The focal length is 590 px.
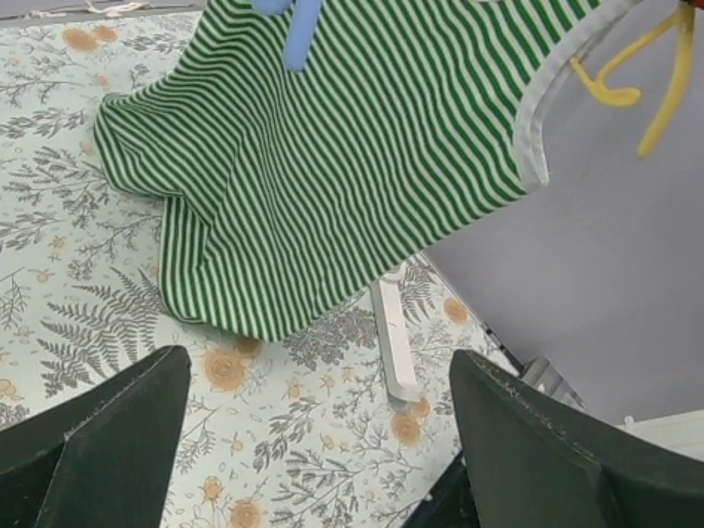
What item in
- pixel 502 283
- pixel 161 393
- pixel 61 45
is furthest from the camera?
pixel 502 283

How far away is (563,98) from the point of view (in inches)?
27.89

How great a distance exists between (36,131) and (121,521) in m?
0.609

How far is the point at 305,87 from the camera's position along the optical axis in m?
0.472

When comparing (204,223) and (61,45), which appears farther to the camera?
(61,45)

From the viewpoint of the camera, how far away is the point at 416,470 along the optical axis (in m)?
0.629

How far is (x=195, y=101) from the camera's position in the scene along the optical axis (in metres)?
0.568

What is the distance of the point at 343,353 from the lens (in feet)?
2.174

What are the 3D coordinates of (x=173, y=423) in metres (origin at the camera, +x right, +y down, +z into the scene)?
(-0.042, 0.037, 0.134)

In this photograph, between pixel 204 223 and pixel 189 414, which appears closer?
pixel 189 414

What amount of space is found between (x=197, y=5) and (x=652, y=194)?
70.4cm

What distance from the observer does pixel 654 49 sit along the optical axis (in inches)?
25.11

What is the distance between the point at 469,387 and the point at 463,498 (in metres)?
0.565

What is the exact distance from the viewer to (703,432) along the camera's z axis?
46.3 centimetres

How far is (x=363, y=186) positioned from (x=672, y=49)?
15.47 inches

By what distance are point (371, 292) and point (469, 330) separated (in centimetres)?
16.3

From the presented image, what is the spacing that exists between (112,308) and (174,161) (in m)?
0.167

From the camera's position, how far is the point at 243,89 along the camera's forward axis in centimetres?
53.6

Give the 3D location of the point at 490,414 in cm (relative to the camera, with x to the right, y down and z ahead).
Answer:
(2.7, 2.9, 11.4)

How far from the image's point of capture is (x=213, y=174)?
595 mm

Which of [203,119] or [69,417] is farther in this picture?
[203,119]

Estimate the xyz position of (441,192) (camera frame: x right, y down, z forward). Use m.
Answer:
(0.065, -0.052, 0.435)

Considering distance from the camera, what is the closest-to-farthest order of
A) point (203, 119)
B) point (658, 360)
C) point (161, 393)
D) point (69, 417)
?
point (69, 417) → point (161, 393) → point (203, 119) → point (658, 360)
